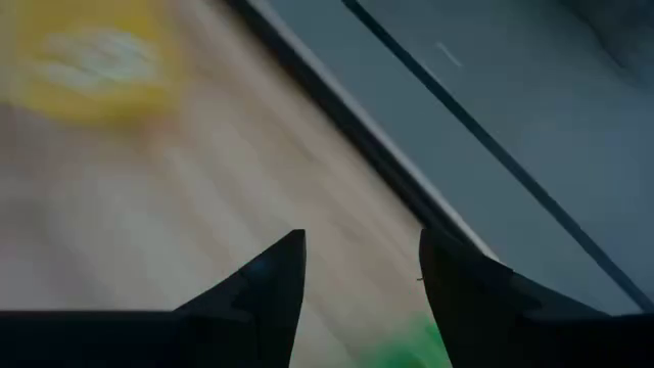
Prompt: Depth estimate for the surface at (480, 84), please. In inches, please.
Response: 62 inches or so.

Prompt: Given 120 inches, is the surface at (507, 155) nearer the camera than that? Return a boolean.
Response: true

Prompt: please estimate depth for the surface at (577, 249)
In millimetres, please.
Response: I'd say 1530 millimetres.

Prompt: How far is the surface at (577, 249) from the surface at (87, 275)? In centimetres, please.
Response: Roughly 187 centimetres.

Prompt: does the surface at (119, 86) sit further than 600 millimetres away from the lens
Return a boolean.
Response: false

